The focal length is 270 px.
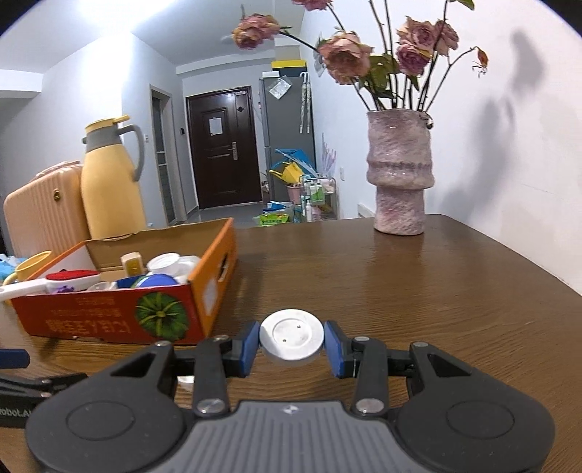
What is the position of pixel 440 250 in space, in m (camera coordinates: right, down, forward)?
(0.260, -0.022, 0.424)

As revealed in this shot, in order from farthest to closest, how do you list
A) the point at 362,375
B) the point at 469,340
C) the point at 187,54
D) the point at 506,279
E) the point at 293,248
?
the point at 187,54
the point at 293,248
the point at 506,279
the point at 469,340
the point at 362,375

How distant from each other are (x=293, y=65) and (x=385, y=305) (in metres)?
3.246

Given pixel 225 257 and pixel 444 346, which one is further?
pixel 225 257

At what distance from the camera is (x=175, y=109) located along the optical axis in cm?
360.7

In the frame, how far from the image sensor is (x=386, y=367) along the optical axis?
7.6 cm

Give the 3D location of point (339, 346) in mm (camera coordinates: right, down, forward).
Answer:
(19, 34, 105)

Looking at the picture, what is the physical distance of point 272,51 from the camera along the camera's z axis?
3491 millimetres

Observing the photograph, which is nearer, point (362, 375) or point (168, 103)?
point (362, 375)

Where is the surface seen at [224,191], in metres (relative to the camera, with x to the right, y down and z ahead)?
(-1.195, -1.264, 4.606)

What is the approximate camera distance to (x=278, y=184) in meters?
3.008

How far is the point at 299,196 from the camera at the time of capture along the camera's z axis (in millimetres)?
2505

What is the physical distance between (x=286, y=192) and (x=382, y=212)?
261.0cm

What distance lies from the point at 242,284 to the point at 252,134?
14.876ft

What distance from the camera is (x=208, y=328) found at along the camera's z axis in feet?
0.864

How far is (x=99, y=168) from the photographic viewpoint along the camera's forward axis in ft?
1.416

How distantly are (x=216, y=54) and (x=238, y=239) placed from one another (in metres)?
4.516

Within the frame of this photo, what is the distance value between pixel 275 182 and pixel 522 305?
9.709ft

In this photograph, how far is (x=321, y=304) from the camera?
0.310 meters

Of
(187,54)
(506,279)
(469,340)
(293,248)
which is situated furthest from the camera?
(187,54)

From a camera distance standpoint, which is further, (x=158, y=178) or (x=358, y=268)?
(x=158, y=178)

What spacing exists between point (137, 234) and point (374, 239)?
441 millimetres

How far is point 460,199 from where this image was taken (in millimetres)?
565
